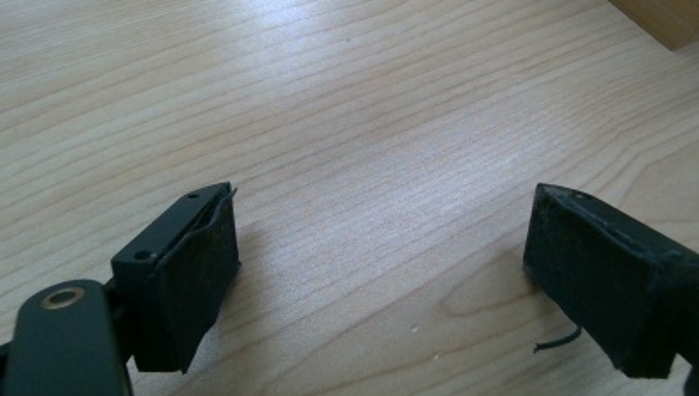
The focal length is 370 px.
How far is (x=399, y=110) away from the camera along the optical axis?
5.01 inches

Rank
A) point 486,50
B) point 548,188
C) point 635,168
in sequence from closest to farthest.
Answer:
point 548,188, point 635,168, point 486,50

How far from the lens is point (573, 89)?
13.2 cm

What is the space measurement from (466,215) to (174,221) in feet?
0.26

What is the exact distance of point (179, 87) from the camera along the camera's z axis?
0.13m

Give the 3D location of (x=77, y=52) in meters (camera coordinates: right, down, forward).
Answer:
(-0.104, -0.056, 0.139)

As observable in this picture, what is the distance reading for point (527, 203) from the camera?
112 millimetres

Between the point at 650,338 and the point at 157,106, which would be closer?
the point at 650,338

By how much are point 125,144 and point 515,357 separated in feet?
0.43

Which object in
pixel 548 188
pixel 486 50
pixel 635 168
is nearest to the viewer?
pixel 548 188

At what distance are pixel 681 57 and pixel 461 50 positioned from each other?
0.266 ft

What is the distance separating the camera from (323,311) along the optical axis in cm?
9.8

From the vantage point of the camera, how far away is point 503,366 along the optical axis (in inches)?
3.62

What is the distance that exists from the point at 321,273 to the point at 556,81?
0.11 m

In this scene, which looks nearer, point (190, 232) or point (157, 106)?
point (190, 232)

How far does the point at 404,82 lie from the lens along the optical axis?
13.3 cm

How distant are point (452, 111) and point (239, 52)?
0.08m

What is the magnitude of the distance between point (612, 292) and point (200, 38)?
152 mm

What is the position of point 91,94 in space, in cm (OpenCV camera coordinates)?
(-9.2, -3.7, 13.0)

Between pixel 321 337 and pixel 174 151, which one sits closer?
pixel 321 337

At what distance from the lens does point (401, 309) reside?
98 millimetres

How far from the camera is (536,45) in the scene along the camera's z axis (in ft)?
0.46

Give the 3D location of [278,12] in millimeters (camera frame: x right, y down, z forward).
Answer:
(-29, -75, 149)
